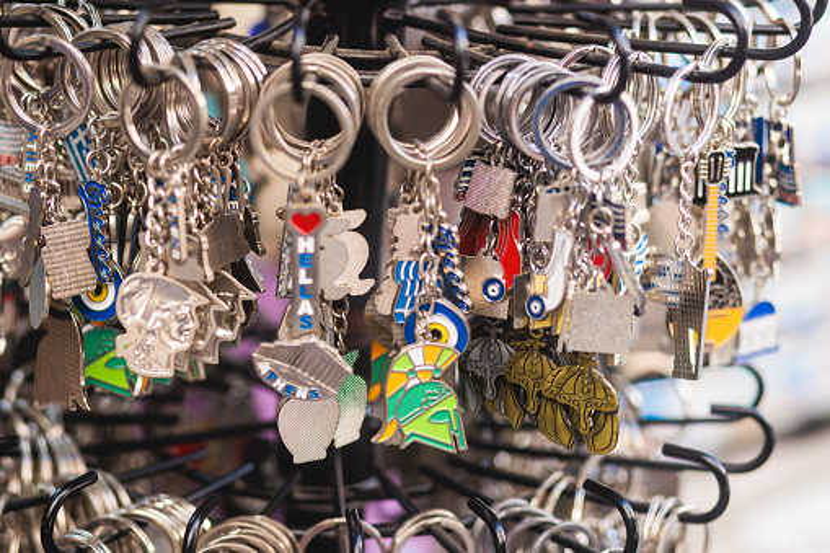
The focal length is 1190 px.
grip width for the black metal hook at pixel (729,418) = 2.3 centimetres
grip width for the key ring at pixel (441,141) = 3.2 centimetres
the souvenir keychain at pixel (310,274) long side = 11.1 centimetres
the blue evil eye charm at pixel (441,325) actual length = 1.8 centimetres
